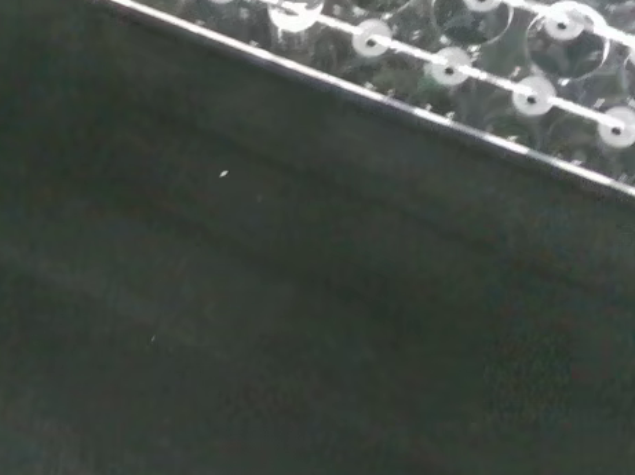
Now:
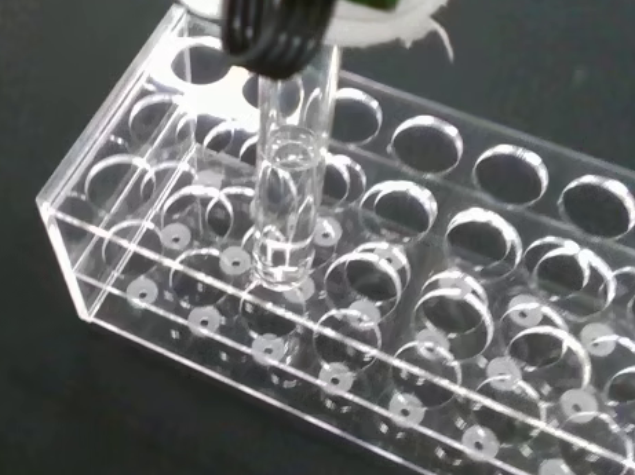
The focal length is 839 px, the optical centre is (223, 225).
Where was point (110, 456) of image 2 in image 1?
[127, 131]
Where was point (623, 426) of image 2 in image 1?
out of view
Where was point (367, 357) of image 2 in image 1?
[404, 12]
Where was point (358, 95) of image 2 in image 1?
out of view
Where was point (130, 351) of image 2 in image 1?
[142, 24]
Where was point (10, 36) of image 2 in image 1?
out of view
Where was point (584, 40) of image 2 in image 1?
out of view
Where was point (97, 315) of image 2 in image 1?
out of view
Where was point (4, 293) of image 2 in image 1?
out of view
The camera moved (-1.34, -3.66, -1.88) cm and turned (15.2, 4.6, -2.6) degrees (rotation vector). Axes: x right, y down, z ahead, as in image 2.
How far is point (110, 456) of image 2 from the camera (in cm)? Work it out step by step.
Same point in image 1: (127, 131)
Lens distortion: small
Corrected for the turn = (127, 131) rotated by (-15.2, -4.6, 2.6) degrees = (56, 349)
Parallax in y = 349 − 456 = -107 px
Pixels from centre = 349 − 225 = 124 px
Depth = (focal length × move down − pixels from centre × move ahead) / parallax = (839 × (-3.66) − 124 × (-1.88)) / (-107) = (-3070.74 − (-233.12)) / (-107) = -2837.62 / (-107) = 26.5 cm
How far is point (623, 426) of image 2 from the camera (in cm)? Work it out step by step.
Same point in image 1: out of view, so can't triangulate
Depth ≈ 26.6 cm
